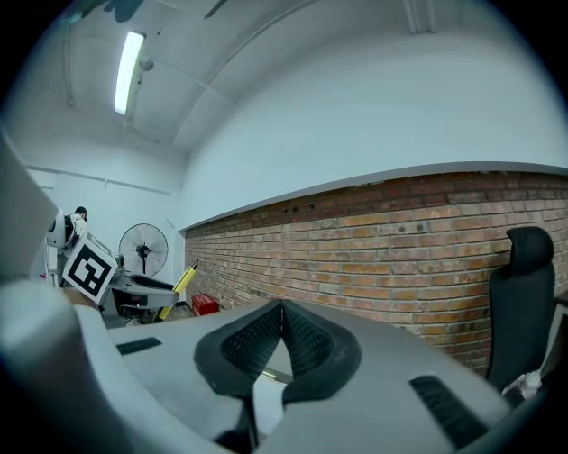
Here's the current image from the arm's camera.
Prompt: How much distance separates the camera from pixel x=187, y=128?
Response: 184.8 centimetres or so.

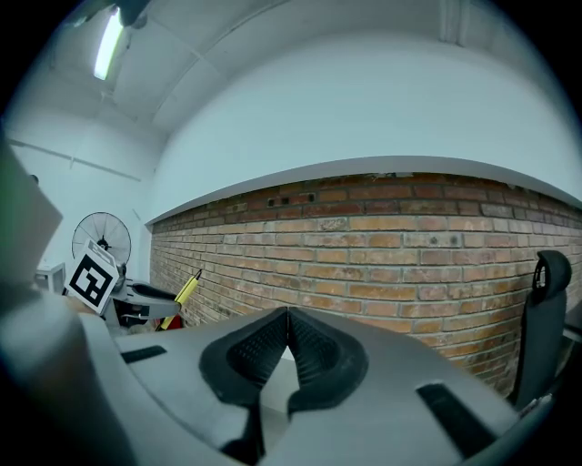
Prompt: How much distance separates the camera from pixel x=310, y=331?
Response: 7.6 centimetres or so.

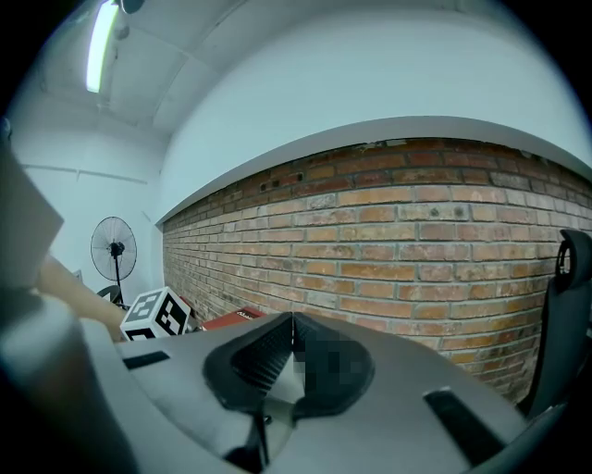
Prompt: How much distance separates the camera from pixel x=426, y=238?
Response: 30.8 centimetres or so.

